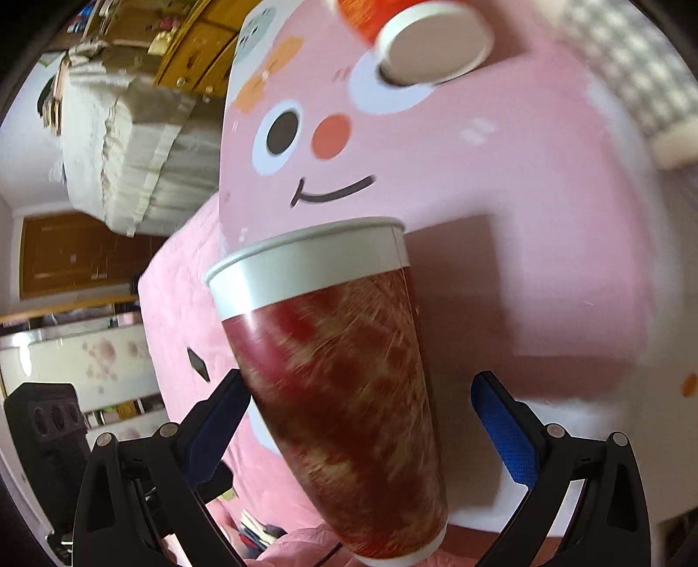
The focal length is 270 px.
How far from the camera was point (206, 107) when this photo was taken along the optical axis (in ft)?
3.397

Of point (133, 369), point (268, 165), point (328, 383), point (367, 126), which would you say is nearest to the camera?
point (328, 383)

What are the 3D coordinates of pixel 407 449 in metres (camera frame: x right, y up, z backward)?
(0.019, -0.058, -0.087)

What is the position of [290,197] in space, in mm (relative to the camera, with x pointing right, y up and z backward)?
(-53, 80, -204)

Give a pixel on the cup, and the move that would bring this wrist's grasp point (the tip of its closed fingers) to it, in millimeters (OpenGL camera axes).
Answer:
(345, 393), offset (-4, 6, 50)

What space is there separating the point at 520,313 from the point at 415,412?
76 mm

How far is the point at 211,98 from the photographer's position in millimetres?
924

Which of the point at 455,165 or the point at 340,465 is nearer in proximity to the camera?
the point at 340,465

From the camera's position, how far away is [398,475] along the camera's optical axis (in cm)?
8.5

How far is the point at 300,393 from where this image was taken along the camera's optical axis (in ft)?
0.261

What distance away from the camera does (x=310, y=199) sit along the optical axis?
190mm

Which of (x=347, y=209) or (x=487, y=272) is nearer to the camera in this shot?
(x=487, y=272)

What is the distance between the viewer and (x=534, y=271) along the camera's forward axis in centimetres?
11.1

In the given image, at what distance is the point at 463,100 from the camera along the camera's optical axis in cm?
11.5

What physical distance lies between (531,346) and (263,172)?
0.255 metres

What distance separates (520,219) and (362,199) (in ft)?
0.319

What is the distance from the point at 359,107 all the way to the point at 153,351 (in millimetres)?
1572

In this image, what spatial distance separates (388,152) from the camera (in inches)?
5.86
